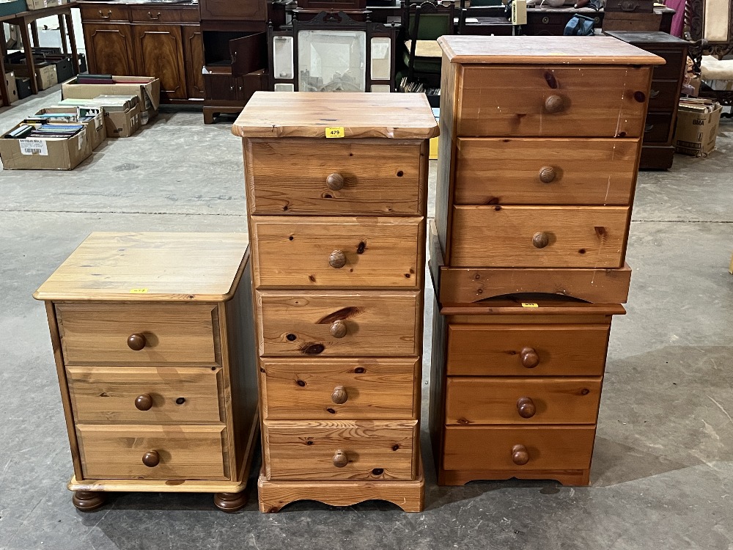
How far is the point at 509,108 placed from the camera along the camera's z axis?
1837 mm

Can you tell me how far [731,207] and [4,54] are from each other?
6.69 meters

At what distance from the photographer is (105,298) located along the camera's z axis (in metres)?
1.92

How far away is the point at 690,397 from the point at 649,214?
80.6 inches

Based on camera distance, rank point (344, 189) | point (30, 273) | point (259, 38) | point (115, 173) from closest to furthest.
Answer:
point (344, 189) → point (30, 273) → point (115, 173) → point (259, 38)

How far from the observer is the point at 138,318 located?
6.42ft

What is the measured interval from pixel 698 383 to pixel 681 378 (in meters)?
0.06

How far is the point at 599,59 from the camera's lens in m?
1.79

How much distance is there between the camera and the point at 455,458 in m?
2.24

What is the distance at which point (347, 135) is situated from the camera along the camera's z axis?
1.72 m

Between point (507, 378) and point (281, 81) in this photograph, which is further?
point (281, 81)

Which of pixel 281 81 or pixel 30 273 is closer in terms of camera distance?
pixel 30 273

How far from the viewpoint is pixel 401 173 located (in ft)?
5.84

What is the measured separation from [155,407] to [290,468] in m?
0.42

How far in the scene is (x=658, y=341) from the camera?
3.13 m

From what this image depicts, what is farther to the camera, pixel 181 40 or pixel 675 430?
pixel 181 40

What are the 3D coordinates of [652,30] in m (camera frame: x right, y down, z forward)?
(2.14, -1.83, 5.54)

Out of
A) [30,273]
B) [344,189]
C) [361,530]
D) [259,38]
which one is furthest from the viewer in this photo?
[259,38]

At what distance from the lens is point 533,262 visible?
201 centimetres

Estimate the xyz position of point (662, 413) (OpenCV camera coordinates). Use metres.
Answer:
(1.07, 0.50, 2.66)

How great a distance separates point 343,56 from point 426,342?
3.61 metres

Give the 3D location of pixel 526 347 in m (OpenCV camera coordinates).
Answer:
(0.45, 0.21, 2.09)

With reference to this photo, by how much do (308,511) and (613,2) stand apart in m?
4.74
